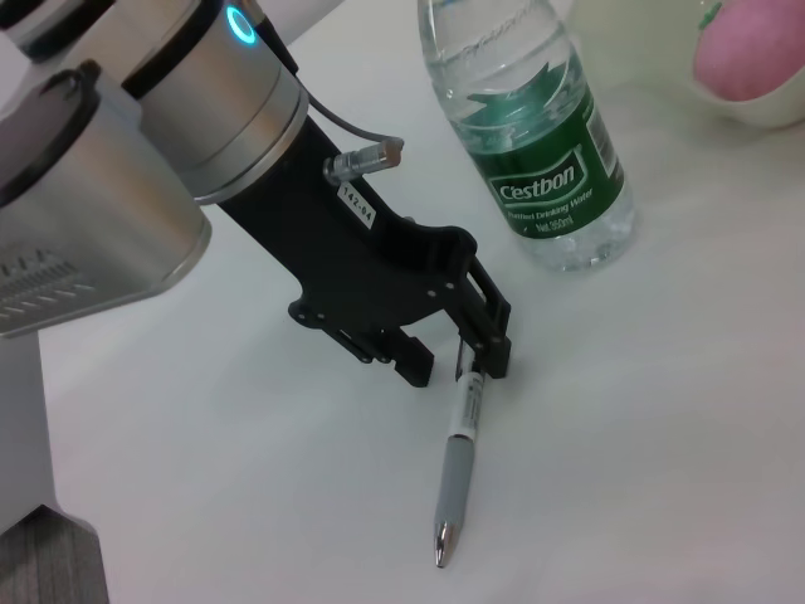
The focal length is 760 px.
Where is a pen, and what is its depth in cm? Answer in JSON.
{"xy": [455, 469], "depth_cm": 32.2}
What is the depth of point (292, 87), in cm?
24.8
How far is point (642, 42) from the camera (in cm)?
42.6
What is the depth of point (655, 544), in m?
0.267
